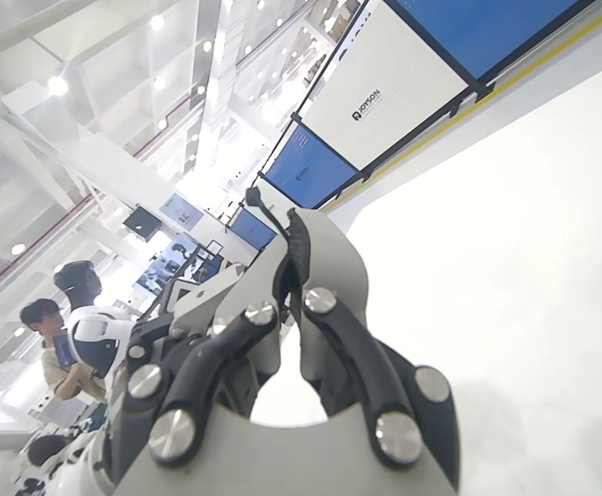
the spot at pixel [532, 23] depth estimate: 1.377 m
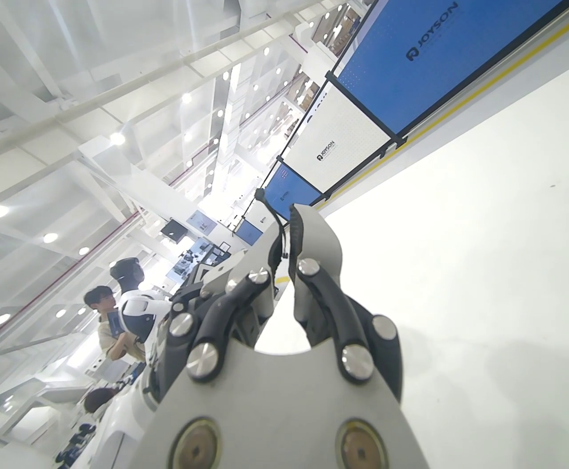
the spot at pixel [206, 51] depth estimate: 3.598 m
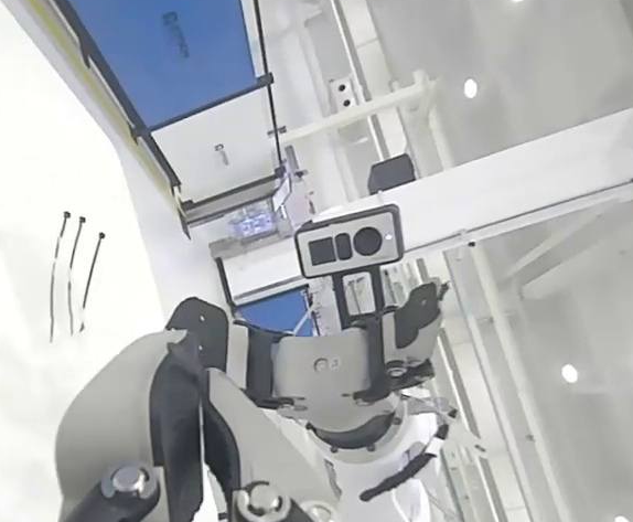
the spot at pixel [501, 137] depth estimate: 4.652 m
